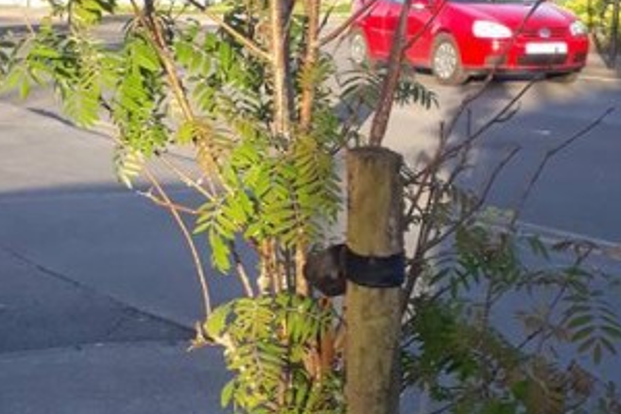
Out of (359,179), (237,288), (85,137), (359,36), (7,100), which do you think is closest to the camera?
(359,179)

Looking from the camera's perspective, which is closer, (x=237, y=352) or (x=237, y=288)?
(x=237, y=352)

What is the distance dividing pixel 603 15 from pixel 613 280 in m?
24.5

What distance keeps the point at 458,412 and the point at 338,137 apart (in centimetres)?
65

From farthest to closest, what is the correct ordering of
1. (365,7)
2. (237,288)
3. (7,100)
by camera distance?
(7,100) > (237,288) > (365,7)

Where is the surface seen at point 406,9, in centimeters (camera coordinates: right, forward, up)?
(19, 283, 40)

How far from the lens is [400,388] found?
276 centimetres

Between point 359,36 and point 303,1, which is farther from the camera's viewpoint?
point 359,36

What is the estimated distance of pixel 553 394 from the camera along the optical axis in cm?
296

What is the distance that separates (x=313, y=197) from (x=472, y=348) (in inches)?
20.9

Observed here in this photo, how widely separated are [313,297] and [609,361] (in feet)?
12.2

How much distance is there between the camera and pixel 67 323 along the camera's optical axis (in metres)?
7.10

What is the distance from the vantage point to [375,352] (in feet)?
8.65

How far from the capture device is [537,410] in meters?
2.92

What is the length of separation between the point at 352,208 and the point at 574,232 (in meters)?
7.11

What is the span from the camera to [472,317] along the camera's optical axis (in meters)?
3.11

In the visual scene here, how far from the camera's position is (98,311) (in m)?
7.35

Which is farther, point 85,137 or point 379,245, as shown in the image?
point 85,137

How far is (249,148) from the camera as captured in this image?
110 inches

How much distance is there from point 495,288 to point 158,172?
8.97m

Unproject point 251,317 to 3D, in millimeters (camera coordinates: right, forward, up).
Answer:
(-120, 2826, -225)

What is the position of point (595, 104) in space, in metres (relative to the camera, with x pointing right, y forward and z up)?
(3.70, 18.20, 1.33)

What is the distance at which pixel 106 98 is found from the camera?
2971 mm
